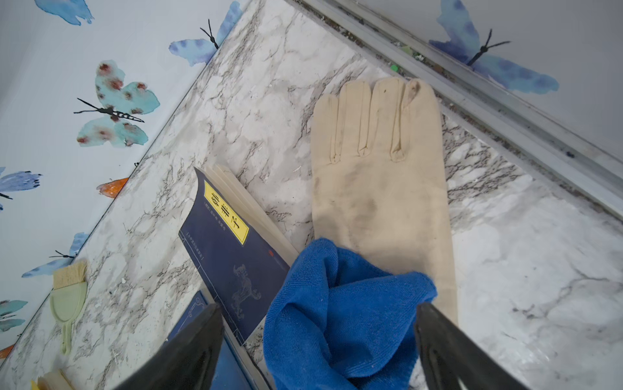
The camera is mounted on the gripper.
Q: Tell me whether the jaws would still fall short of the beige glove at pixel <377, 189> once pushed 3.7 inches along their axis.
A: Yes.
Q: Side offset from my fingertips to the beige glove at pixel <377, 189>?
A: It's 6.4 centimetres right.
